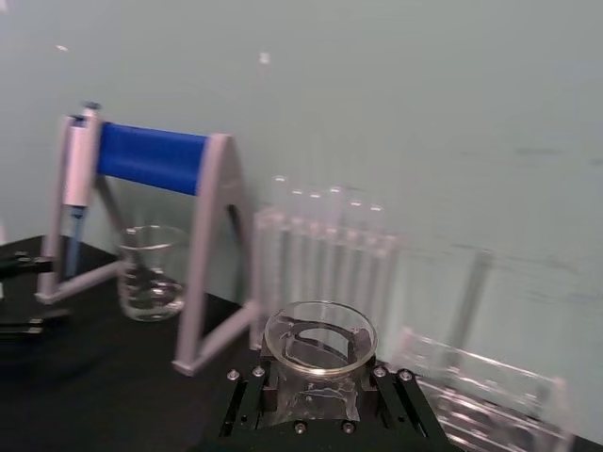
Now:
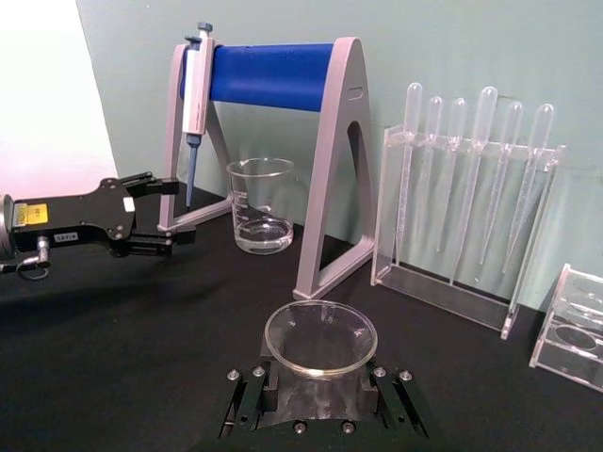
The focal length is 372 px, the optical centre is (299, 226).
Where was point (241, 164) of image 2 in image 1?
[132, 231]
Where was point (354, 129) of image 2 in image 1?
[232, 210]
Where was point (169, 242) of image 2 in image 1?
[38, 330]
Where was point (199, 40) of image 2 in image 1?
[83, 118]
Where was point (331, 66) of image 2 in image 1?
[206, 156]
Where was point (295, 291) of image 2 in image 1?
[174, 362]
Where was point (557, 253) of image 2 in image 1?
[401, 317]
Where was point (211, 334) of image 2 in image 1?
[83, 418]
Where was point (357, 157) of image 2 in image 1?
[237, 233]
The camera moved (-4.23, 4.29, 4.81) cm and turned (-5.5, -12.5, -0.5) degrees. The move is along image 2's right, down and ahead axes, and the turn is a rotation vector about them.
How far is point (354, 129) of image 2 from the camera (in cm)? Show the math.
Match in image 1: (232, 210)
Lens distortion: small
Without the rotation = (232, 210) rotated by (5.5, 12.5, 0.5) degrees = (314, 174)
Shift in y = 174 - 129 = 45 px
Pixels from centre = 174 - 226 = -52 px
Depth = (focal length × move down - pixels from centre × move ahead) / shift = (372 × 4.29 - (-52) × 4.81) / 45 = (1595.88 - (-250.12)) / 45 = 1846 / 45 = 41.0 cm
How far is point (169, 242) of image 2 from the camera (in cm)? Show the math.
Match in image 1: (38, 330)
Lens distortion: small
Without the rotation = (38, 330) rotated by (5.5, 12.5, 0.5) degrees = (148, 281)
Shift in y = 281 - 242 = 39 px
Pixels from centre = 281 - 226 = 55 px
Depth = (focal length × move down - pixels from centre × move ahead) / shift = (372 × 4.29 - 55 × 4.81) / 39 = (1595.88 - 264.55) / 39 = 1331.33 / 39 = 34.1 cm
